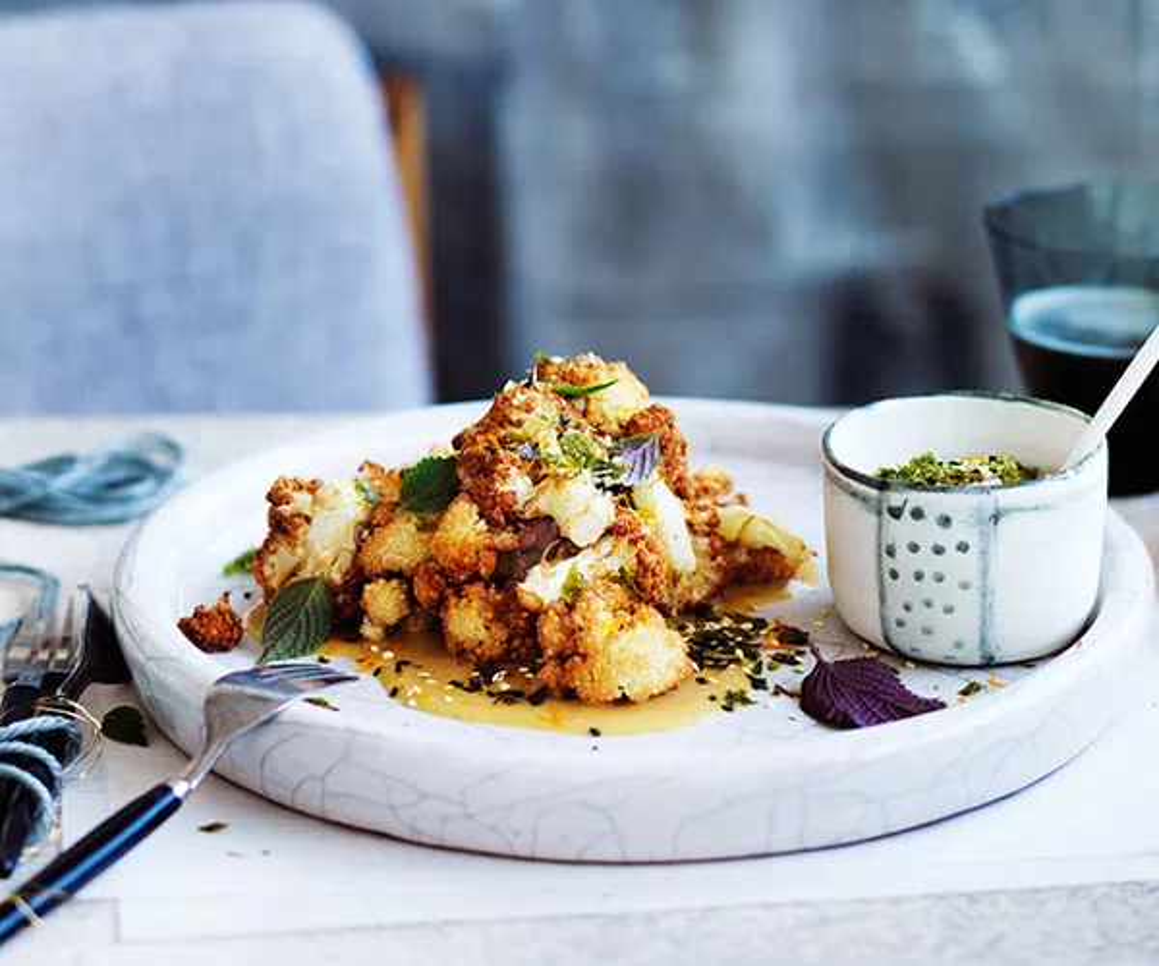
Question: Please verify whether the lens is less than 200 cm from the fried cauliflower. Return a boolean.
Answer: true

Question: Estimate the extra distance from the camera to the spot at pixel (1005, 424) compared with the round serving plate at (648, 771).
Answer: 11.4 cm behind.

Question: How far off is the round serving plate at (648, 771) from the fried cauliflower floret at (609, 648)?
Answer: Looks like 5.1 cm.

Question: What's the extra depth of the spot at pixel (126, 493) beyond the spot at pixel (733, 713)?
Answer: Around 18.3 cm, I think.

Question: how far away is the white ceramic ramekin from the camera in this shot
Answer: Approximately 66.4 cm.

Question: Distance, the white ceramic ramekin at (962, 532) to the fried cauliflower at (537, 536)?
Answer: Close to 11.3 cm.

